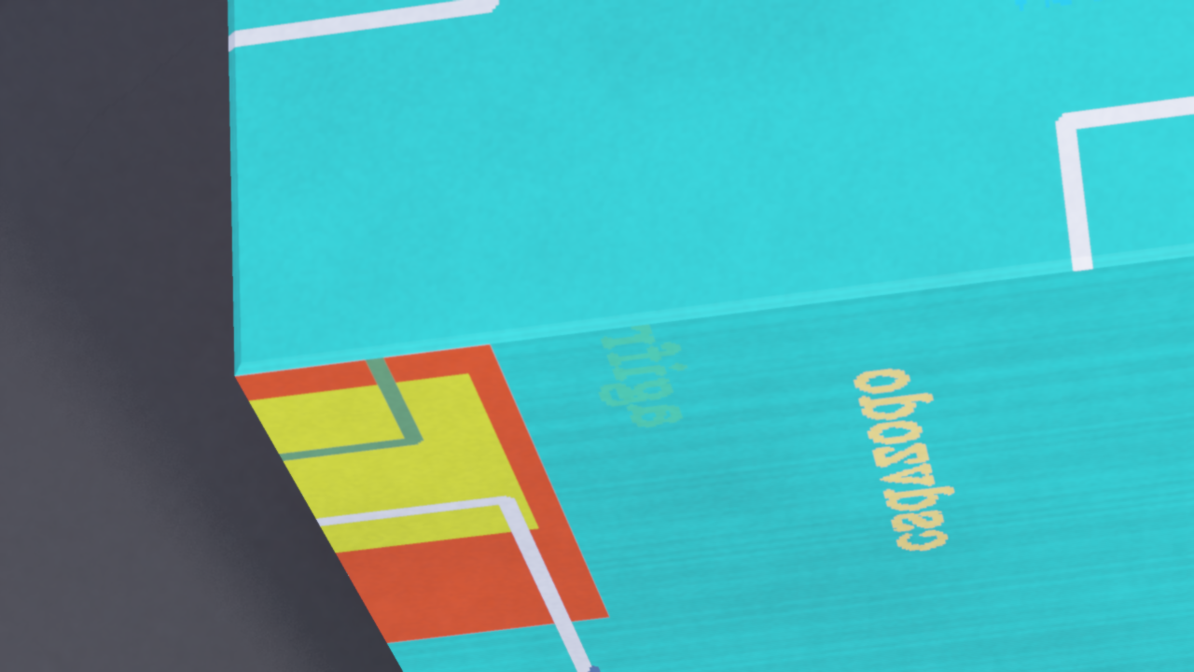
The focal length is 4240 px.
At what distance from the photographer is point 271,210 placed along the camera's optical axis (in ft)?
1.240

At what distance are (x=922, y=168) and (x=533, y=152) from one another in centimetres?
3.5

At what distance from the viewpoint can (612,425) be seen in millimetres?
385

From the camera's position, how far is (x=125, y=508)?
27.61 inches

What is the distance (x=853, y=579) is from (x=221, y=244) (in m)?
0.315

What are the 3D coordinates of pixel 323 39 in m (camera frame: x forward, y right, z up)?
(0.385, -0.025, 0.027)

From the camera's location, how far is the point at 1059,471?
0.400 metres

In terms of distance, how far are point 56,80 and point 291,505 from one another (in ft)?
0.313

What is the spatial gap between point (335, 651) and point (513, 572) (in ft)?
0.896

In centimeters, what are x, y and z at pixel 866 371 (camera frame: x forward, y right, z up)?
(37.8, 2.4, -0.3)

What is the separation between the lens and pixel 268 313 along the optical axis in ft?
1.225

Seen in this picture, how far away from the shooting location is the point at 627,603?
0.423 meters

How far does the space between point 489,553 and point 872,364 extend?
51 mm

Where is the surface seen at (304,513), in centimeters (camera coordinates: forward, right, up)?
(69.5, -4.8, -2.9)

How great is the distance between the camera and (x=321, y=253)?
0.375 m

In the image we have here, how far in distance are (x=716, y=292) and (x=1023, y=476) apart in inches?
1.89

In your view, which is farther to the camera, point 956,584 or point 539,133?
point 956,584

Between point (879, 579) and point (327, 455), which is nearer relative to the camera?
point (327, 455)

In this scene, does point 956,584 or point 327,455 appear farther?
point 956,584

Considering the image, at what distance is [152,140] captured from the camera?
731 millimetres

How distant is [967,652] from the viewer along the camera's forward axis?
439 millimetres
